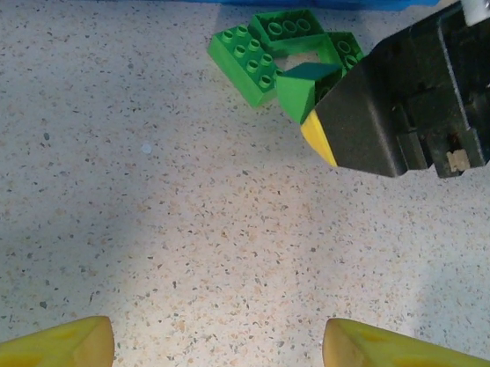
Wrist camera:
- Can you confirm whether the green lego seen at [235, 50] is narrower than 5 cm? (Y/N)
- Y
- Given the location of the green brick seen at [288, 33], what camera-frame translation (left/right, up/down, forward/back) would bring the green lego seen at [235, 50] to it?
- 4.7 cm right; 2.9 cm up; 2.8 cm forward
